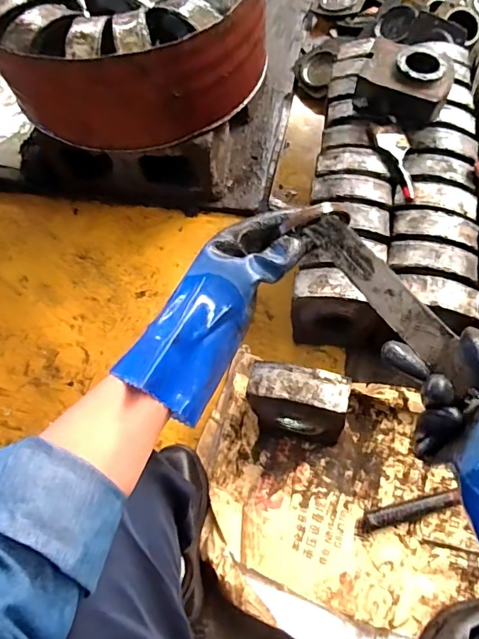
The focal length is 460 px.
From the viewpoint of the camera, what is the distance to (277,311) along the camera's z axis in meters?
0.919

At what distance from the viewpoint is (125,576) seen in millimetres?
394

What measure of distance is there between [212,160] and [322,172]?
22.9cm

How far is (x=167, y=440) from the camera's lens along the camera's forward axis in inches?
33.34

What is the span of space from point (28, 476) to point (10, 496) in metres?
0.015

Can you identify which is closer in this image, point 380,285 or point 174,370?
point 174,370

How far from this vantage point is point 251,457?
81.3cm

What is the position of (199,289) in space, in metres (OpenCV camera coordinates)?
(-0.034, -0.026, 0.400)

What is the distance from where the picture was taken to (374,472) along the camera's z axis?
78.1 centimetres

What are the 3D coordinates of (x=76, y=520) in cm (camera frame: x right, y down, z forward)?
(-10.7, 13.2, 32.2)

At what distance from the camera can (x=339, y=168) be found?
0.867 meters

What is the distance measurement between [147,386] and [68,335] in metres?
0.681

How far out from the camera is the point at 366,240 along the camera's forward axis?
79.8 centimetres

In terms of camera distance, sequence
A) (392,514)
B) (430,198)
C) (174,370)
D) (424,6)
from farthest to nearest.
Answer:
(424,6) → (430,198) → (392,514) → (174,370)

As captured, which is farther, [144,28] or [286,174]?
[286,174]

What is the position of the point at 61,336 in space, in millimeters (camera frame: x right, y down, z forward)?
(-363, 32, 974)

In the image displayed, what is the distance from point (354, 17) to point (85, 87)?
2.704ft

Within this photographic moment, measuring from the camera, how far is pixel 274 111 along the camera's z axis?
1.128m

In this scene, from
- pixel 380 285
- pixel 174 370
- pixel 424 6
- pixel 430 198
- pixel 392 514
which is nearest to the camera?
pixel 174 370

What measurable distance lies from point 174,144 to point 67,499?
0.741m

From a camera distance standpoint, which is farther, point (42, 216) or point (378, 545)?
point (42, 216)

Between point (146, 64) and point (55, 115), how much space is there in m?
0.215

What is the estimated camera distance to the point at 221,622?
727 millimetres
